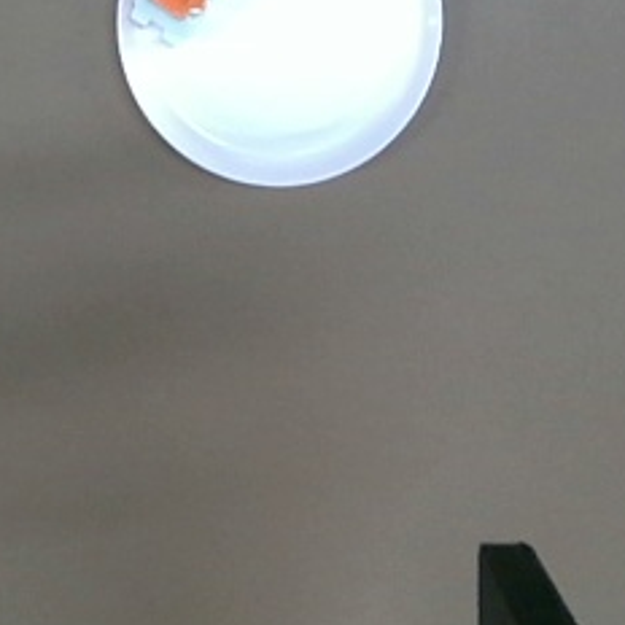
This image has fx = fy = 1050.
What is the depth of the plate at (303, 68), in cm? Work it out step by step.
True size ~ 18.4 cm
Opposite edges: (117, 21), (440, 21)
Apparent size = 440 - 117 = 323 px
Depth = focal length * true size / apparent size = 1050 * 18.4 / 323 = 59.8 cm
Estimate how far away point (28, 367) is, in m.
0.649
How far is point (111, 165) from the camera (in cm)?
62.4
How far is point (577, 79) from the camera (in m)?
0.607
